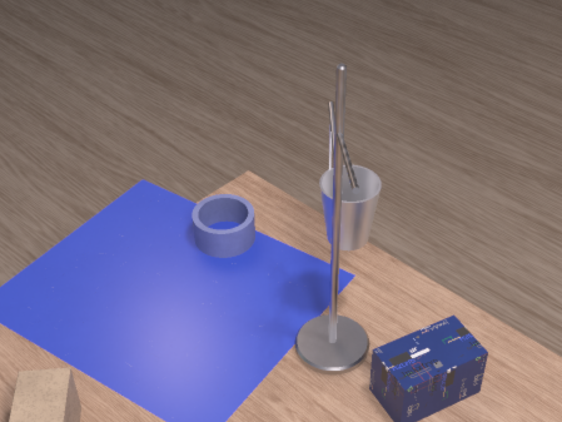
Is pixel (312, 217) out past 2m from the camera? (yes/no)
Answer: No
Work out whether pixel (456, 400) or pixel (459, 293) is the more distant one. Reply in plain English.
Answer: That would be pixel (459, 293).
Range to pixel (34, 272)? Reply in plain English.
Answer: Around 1.29m.
